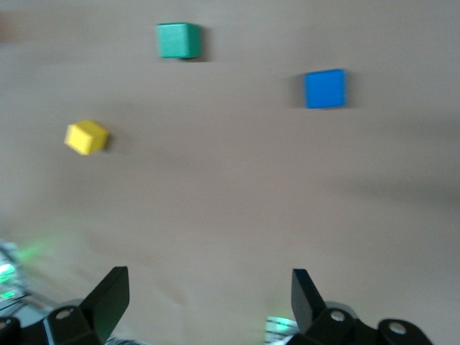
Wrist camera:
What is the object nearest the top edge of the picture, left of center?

A green block

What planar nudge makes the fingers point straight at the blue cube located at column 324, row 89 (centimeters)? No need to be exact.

14 cm to the right, 15 cm up

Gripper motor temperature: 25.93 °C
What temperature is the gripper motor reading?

The gripper motor is reading 25.93 °C.

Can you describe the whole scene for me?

Three small colored blocks, one green, one blue and one yellow, sit spread out on a plain greyish surface. Two black gripper fingers reach in from the bottom of the picture, and there is a green glow near the lower left edge.

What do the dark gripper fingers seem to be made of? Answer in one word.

Plastic

